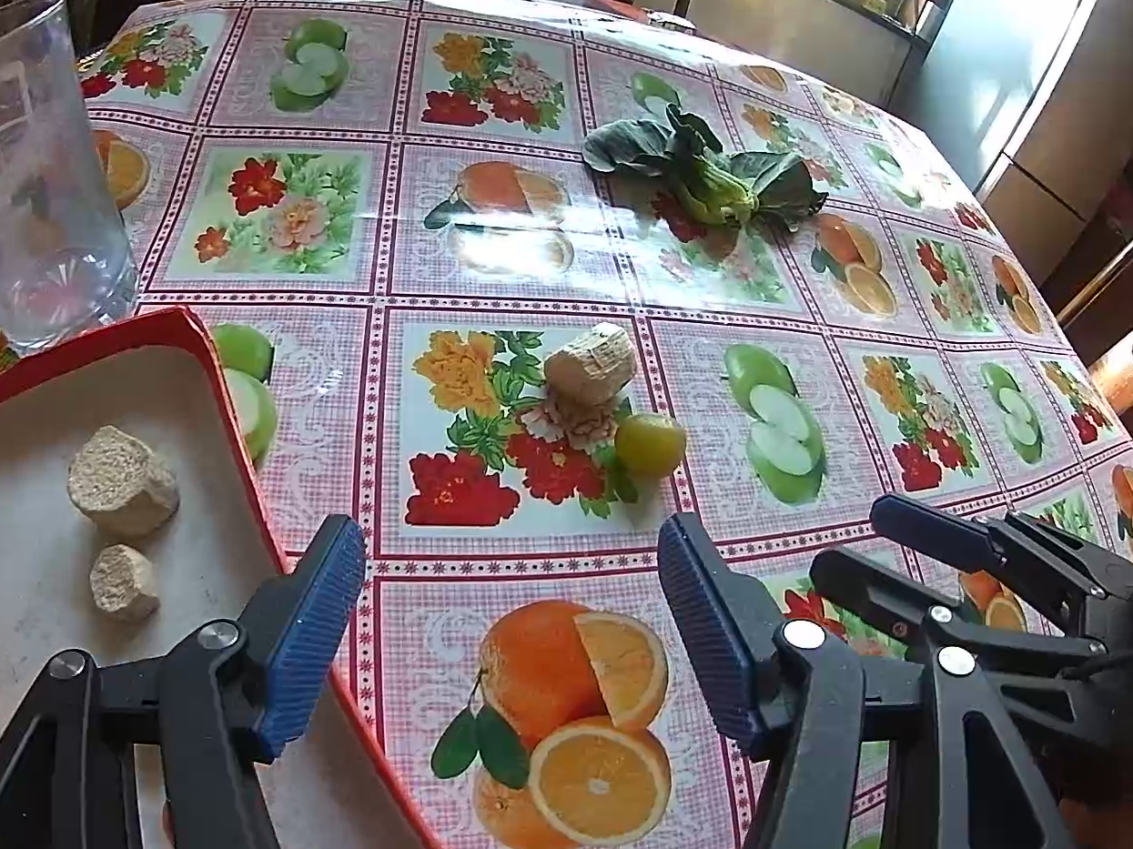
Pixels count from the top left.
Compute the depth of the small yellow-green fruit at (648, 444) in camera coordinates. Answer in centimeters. roughly 20.3cm
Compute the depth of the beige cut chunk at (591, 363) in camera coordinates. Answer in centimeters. roughly 21.6cm
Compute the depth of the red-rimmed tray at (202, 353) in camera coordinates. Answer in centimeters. roughly 18.8cm
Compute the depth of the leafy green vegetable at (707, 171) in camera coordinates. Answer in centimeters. roughly 31.1cm
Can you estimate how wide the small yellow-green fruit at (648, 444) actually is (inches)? roughly 1.1in
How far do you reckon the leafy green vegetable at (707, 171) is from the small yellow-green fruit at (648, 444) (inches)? roughly 7.8in
